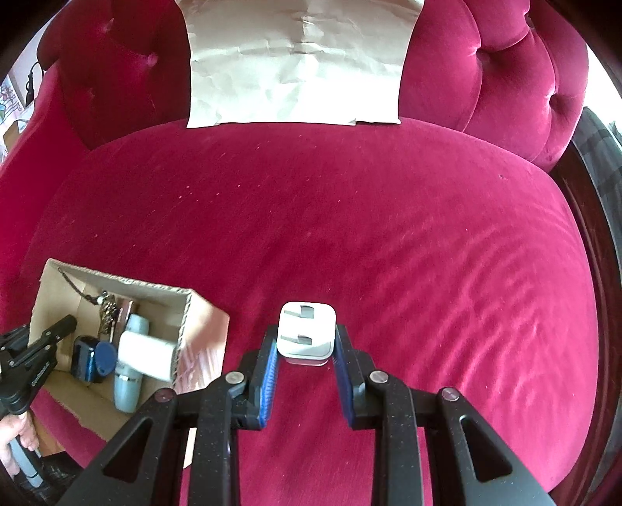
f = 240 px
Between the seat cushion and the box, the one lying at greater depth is the seat cushion.
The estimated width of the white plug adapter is 27 mm.
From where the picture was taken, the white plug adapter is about 110 mm away.
